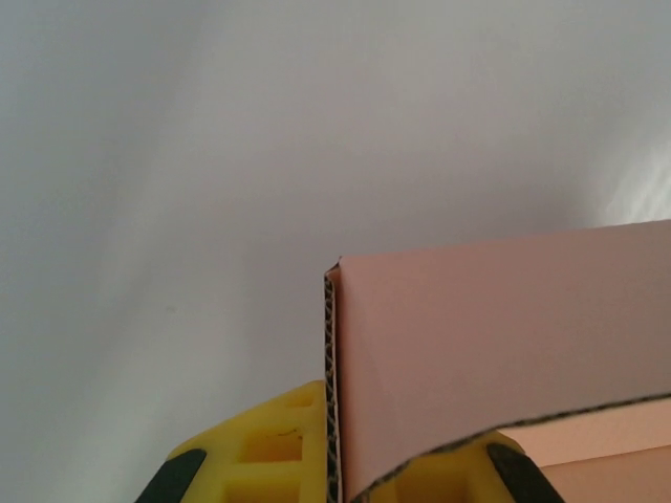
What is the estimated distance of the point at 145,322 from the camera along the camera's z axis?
20.2cm

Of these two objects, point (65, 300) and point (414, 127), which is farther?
point (65, 300)

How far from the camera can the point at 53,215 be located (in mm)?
202

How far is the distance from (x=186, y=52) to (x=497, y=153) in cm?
14.6

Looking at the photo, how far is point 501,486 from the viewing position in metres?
0.053

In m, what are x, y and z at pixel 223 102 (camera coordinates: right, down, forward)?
(-0.049, -0.068, 0.187)

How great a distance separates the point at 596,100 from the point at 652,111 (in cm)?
2.3

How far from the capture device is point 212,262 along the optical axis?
19.5cm

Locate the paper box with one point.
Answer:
[503, 335]

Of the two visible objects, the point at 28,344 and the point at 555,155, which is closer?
the point at 555,155

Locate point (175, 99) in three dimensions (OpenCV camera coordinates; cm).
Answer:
(-7.2, -7.1, 18.9)

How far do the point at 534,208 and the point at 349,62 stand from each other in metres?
0.102

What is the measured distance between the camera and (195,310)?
198mm

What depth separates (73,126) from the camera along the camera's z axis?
19.6cm

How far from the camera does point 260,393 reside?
0.653 ft

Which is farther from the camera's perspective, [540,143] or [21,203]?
[21,203]

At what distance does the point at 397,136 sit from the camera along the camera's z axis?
0.180 m

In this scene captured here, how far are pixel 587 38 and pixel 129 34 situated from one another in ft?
0.657
